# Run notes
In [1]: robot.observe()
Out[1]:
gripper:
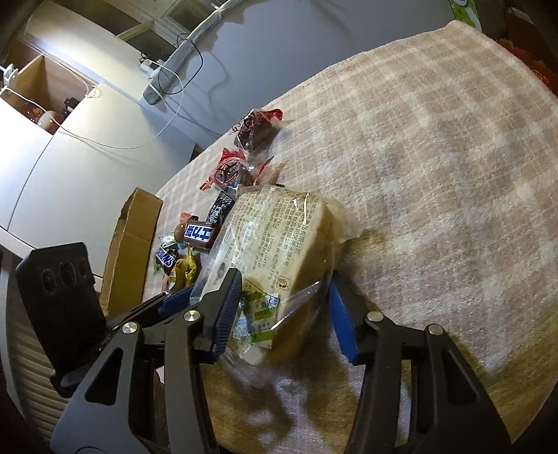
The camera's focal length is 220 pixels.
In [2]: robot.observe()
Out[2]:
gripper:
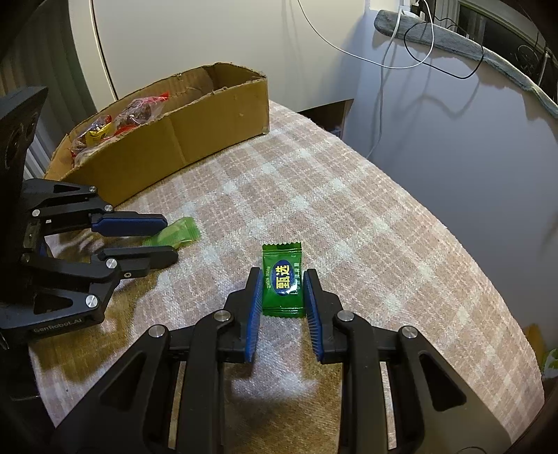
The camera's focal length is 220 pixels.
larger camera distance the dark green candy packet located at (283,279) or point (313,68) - point (313,68)
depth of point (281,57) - 375 mm
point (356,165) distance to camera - 189 mm
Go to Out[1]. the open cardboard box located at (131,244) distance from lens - 313 mm
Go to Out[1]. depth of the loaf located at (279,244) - 115 mm
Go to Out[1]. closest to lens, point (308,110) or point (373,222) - point (373,222)
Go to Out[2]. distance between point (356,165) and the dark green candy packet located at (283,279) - 129 mm
